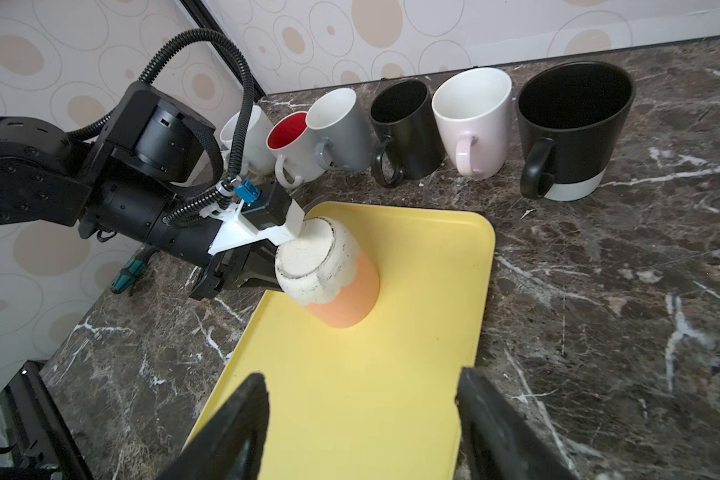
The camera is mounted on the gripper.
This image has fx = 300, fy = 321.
Q: If a scanner read this picture from top to bottom, which of the handle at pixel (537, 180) or the mug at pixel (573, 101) would get scanned last?
[A] the handle
[B] the mug
A: A
Q: Rejecting the object shown higher in the frame, which of the mug or the handle would be chosen?
[A] the mug
[B] the handle
A: B
Q: Reading the photo left to right like a line of English text, do you come to the mug before or after the photo's centre?
[A] after
[B] before
A: A
Q: To lose sight of the handle as quickly as possible by panning, which way should the camera go, left or right?
[A] right
[B] left
A: B
